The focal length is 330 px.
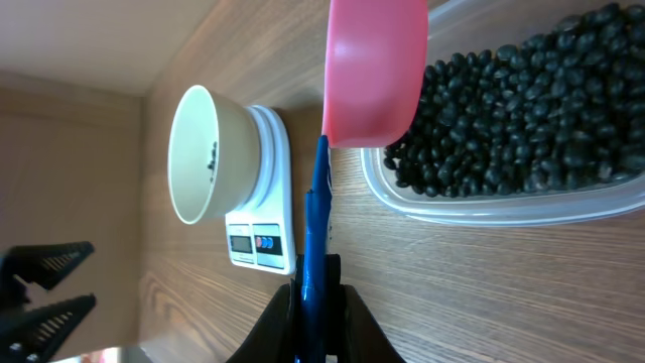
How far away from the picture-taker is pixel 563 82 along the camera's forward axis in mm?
178

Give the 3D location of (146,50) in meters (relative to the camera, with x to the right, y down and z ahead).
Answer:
(-0.414, -0.312, 0.779)

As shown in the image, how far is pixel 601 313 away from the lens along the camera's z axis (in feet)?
0.59

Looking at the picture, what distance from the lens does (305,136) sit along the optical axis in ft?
1.28

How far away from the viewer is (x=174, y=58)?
80.3cm

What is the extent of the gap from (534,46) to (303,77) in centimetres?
26.0

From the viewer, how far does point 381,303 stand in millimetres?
298

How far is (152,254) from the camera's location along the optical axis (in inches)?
35.49

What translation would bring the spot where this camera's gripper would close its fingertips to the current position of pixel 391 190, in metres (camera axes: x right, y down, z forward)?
(0.046, -0.029, 0.114)

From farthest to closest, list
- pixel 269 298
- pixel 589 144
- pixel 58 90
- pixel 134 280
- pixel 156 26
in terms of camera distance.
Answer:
1. pixel 134 280
2. pixel 58 90
3. pixel 156 26
4. pixel 269 298
5. pixel 589 144

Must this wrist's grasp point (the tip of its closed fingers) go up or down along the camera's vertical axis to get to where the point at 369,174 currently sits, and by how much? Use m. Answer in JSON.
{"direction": "up", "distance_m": 0.039}

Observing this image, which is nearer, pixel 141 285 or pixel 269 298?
pixel 269 298

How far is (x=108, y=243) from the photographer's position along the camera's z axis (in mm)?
983

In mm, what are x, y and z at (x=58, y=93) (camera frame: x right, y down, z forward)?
(-743, -251, 924)

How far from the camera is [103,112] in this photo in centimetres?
99.2

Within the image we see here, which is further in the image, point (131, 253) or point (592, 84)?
point (131, 253)

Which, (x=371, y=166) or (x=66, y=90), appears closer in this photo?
(x=371, y=166)

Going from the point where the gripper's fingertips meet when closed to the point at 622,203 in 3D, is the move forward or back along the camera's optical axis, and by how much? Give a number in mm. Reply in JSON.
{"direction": "forward", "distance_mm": 31}

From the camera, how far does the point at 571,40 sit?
17.0cm

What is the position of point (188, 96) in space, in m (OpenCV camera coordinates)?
(-0.165, -0.108, 0.414)

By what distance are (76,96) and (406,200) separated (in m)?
1.10

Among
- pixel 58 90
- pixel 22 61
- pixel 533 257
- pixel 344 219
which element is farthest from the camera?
pixel 58 90

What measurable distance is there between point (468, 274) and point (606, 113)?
0.436 feet

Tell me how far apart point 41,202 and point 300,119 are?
0.89 meters

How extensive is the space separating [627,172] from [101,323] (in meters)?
1.21

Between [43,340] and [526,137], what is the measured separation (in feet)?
1.44

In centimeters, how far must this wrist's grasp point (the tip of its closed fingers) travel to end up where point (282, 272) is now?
31.0
